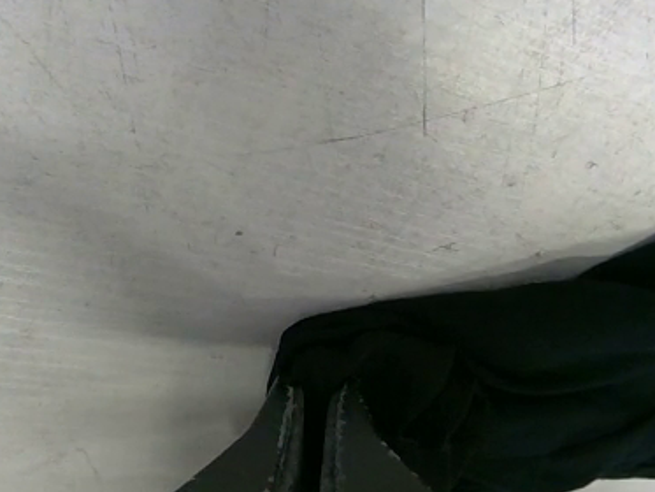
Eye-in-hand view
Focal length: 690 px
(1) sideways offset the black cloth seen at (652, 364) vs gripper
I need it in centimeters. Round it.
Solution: 9 cm to the right
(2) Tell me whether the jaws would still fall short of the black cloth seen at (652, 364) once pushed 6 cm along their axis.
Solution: no
